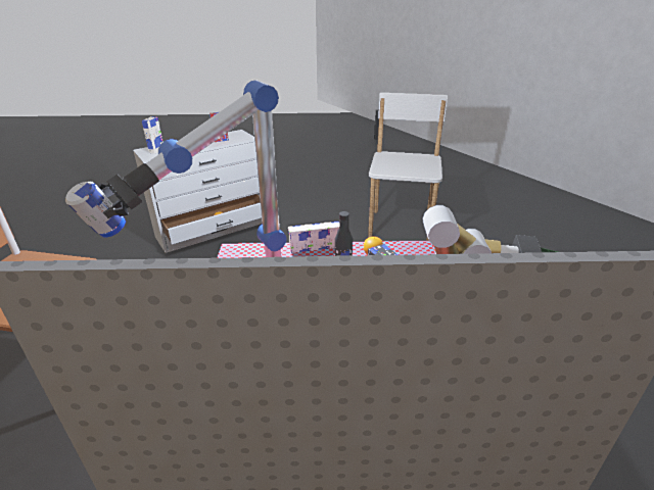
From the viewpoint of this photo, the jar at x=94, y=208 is 101 cm away.
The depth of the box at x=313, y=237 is 155 cm.
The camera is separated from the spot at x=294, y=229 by 154 cm.
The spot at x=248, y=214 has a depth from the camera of 277 cm.
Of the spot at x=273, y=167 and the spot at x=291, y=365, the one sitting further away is the spot at x=273, y=167.
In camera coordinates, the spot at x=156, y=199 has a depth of 253 cm.
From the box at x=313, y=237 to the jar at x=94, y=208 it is 74 cm.
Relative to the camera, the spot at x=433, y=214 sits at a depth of 117 cm.
